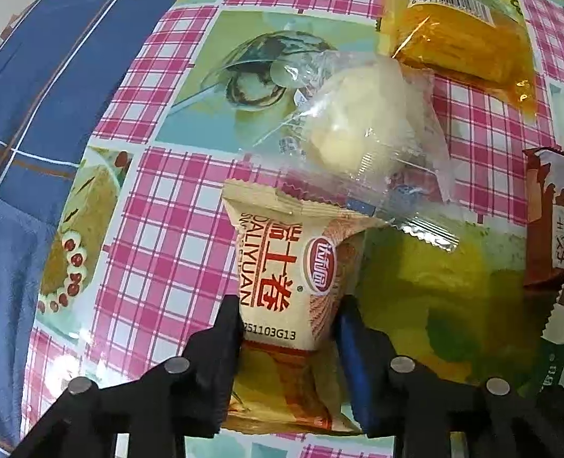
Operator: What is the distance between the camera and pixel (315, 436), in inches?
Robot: 4.9
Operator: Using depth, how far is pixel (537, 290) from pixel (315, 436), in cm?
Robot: 12.2
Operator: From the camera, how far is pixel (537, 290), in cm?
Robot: 11.5
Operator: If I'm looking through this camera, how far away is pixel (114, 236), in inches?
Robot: 6.3
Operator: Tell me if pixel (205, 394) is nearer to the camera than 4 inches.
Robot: yep
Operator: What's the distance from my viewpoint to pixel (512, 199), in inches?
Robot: 5.6
